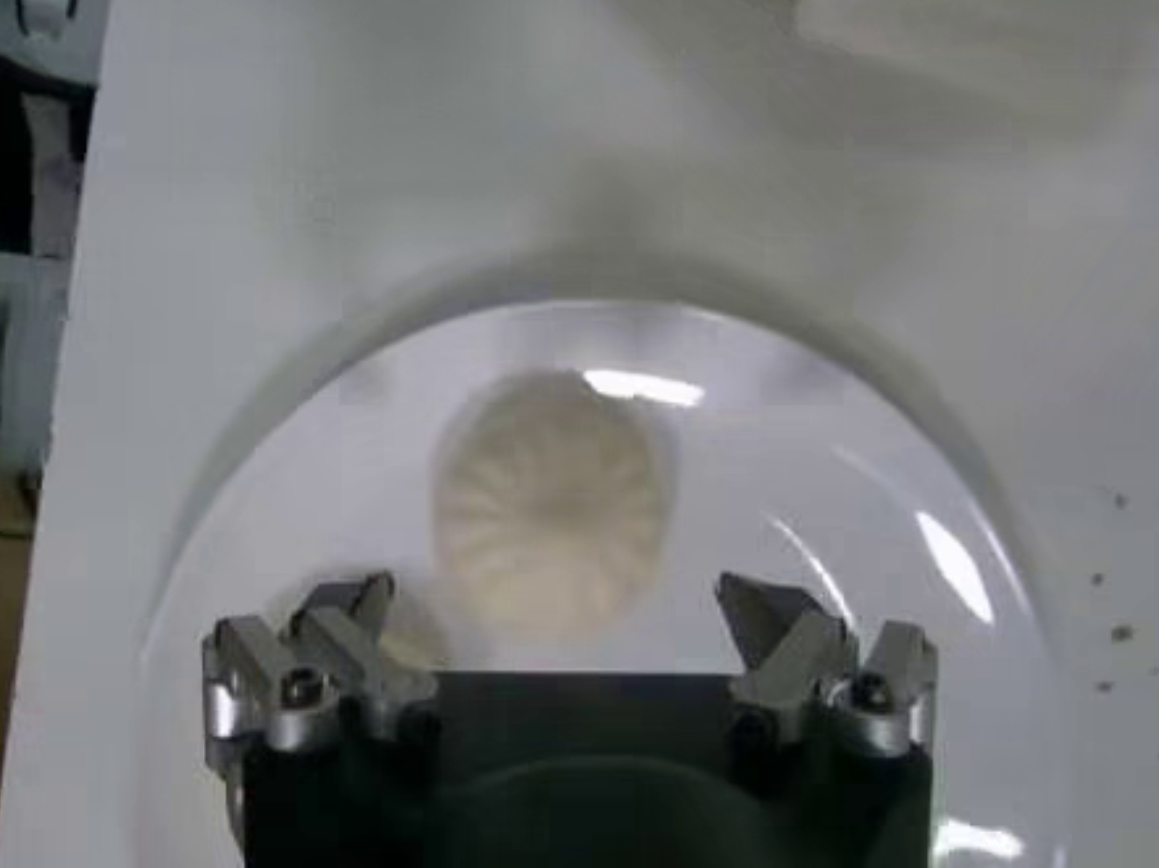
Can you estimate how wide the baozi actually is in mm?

~87 mm

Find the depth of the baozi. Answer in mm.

~313 mm

